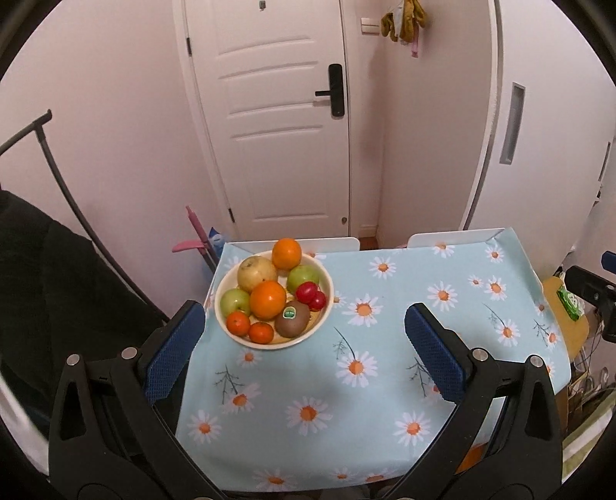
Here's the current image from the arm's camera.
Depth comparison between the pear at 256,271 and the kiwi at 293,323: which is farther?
Farther: the pear
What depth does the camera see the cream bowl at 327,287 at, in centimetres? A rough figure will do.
About 36cm.
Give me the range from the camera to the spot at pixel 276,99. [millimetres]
984mm from the camera.
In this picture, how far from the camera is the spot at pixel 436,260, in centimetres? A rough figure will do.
It's 42cm away.
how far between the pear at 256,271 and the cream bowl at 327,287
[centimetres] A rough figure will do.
My estimate is 11cm.
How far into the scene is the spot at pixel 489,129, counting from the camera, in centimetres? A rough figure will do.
Close to 35cm.
